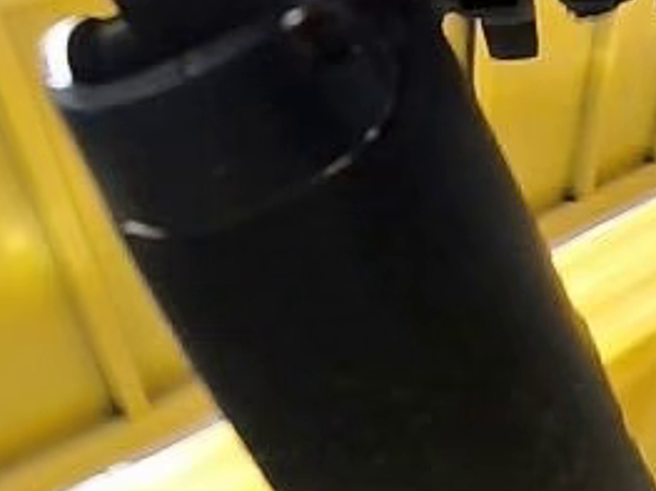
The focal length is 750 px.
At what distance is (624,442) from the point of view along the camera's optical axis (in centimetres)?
8.0

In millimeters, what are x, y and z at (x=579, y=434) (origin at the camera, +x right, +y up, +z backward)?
(25, -19, -74)

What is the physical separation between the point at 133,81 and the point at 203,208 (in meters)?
0.011

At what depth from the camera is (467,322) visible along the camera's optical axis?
0.214ft

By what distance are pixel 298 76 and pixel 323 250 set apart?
0.045 feet

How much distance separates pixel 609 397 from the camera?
3.07 inches

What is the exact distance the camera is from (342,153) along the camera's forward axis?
0.195 ft

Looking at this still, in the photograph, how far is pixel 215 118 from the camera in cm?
5.9

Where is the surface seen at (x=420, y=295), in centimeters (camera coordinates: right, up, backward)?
(0.8, -0.4, -6.4)

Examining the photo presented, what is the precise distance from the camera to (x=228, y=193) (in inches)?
2.39

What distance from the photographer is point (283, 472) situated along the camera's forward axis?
2.98 inches

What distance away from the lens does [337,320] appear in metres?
0.065

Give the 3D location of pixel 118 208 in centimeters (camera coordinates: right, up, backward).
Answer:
(-1.6, 0.3, -6.5)

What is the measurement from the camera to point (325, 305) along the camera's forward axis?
64 mm
